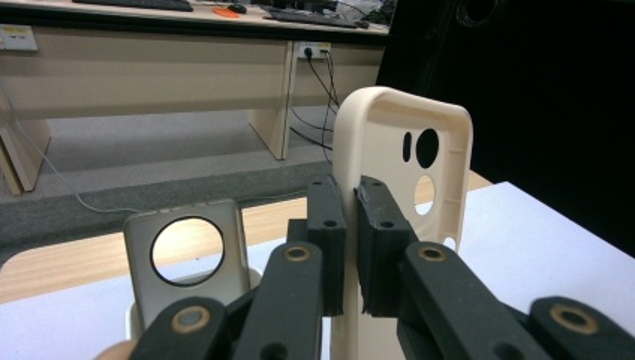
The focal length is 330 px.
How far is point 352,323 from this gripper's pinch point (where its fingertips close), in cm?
4.2

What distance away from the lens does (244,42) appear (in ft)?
4.839

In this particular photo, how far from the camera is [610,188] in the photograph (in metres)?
0.914

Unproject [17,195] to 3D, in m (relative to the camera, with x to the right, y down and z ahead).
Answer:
(-1.304, 0.067, 1.401)

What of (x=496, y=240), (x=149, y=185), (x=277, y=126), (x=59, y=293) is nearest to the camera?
(x=59, y=293)

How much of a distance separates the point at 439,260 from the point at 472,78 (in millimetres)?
1376

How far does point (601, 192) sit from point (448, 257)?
3.851 feet

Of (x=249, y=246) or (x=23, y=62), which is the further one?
(x=23, y=62)

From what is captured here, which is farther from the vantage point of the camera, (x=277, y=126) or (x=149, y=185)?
(x=277, y=126)

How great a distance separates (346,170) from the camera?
4.45 inches

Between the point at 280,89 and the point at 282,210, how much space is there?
1284mm

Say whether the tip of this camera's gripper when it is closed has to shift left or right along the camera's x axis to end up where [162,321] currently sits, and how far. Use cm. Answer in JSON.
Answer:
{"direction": "left", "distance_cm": 3.6}

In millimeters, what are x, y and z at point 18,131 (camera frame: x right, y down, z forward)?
(-1289, -212, 1392)

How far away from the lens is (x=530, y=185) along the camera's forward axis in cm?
111.7

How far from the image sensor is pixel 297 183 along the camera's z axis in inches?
68.89

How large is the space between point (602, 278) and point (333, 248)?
55.2 cm

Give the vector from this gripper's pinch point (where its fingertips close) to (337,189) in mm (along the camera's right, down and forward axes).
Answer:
(-3, -4, -8)

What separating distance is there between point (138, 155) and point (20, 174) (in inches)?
19.82

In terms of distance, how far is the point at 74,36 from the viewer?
4.010 ft

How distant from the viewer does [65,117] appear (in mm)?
1358

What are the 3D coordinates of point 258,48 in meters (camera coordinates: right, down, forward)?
(-0.276, -0.615, 1.516)

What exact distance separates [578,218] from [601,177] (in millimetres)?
142

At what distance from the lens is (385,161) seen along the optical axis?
177mm

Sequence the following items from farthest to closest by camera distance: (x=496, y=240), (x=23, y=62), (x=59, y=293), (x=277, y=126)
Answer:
(x=277, y=126) → (x=23, y=62) → (x=496, y=240) → (x=59, y=293)

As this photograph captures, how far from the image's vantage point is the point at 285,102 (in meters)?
1.722

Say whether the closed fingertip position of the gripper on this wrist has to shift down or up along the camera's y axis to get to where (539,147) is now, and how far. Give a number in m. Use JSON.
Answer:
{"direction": "up", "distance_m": 0.116}

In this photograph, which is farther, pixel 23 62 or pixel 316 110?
pixel 316 110
